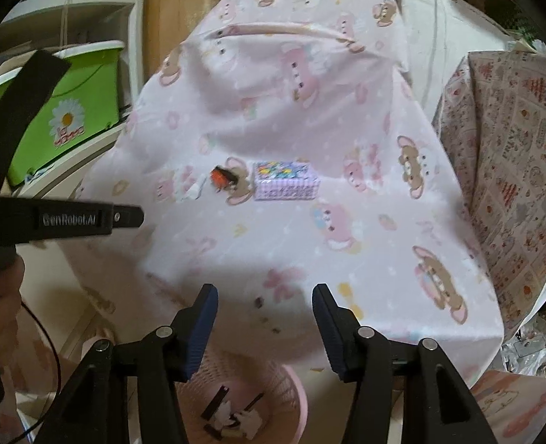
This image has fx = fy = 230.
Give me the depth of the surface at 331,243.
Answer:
It's 20.4cm away.
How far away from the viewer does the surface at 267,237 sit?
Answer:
About 20.6cm.
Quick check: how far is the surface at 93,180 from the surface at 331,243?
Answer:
My estimate is 34.0cm.
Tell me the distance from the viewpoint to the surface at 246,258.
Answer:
Roughly 18.4cm.
